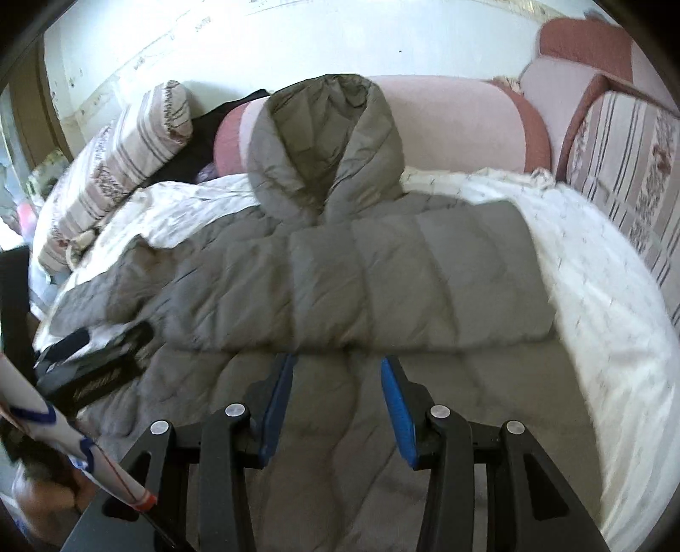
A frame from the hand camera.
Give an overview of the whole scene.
A quilted grey-brown garment is laid out on a white cover, with pink and striped cushions around the back and a pale, worn wall behind them. Two black gripper jaws with blue tips reach in from the bottom edge. At the lower left, part of a hand can be seen near some black equipment and a white strip with blue and red markings.
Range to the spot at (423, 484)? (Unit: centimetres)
around 12.6 centimeters
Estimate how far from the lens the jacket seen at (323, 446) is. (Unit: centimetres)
around 15.8 centimeters
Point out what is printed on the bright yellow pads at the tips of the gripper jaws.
The pads at the tips of the gripper jaws are blue, not yellow, and no print is visible on them.
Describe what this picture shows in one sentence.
A grey-brown quilted jacket with a raised hood or collar lies folded on a white sheet, with cushions behind it and black gripper jaws in the foreground.
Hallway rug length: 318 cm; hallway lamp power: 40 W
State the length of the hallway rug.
The hallway rug is 318 cm long.
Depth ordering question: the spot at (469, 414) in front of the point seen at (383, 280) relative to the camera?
yes
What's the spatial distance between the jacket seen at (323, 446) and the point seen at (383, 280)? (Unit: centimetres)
around 14.7 centimeters
